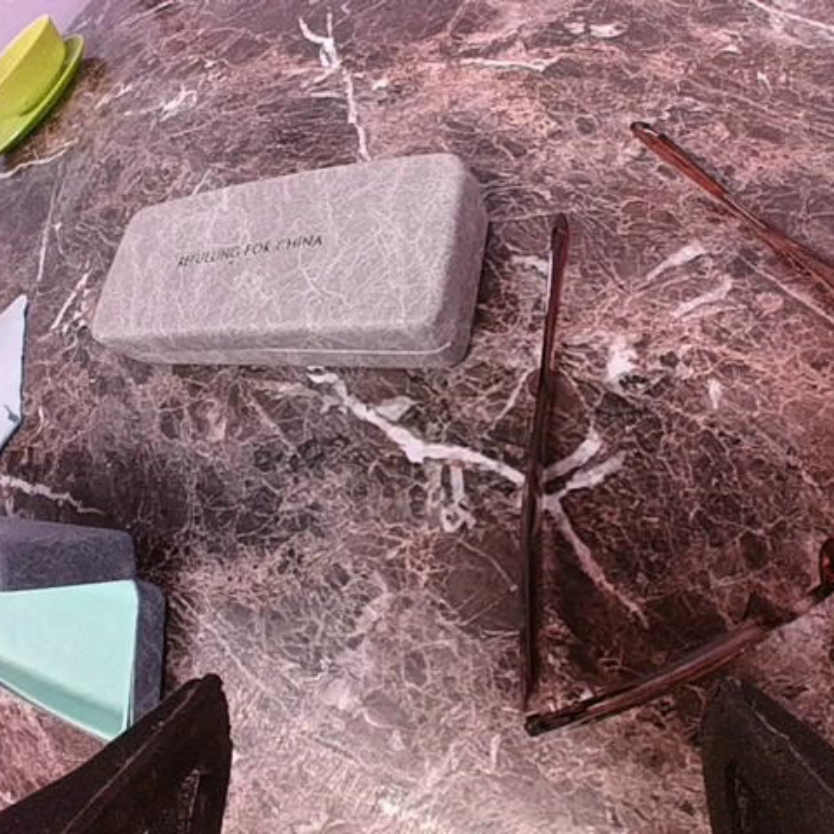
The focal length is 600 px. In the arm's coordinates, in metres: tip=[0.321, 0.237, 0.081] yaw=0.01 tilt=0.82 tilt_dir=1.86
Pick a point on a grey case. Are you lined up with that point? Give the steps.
Grey case: pixel (346, 264)
Going straight down, the gripper lands at: (537, 678)
Offset right in the picture ≈ -0.049 m
Offset up in the picture ≈ 0.122 m
Picture right, in the arm's axes = (cos(yaw), sin(yaw)) = (cos(0.01), sin(0.01)) = (1.000, 0.010)
Picture up, in the arm's axes = (-sin(yaw), cos(yaw)) = (-0.010, 1.000)
Move = offset right × picture right + offset up × picture up = -0.049 × (1.000, 0.010) + 0.122 × (-0.010, 1.000) = (-0.050, 0.122) m
New position = tip + move = (0.321, 0.237) + (-0.050, 0.122) = (0.271, 0.359) m
Distance to move = √((-0.050)² + 0.122²) = 0.132 m
Lined up (within 0.02 m)? 0.132 ≥ 0.02, so no
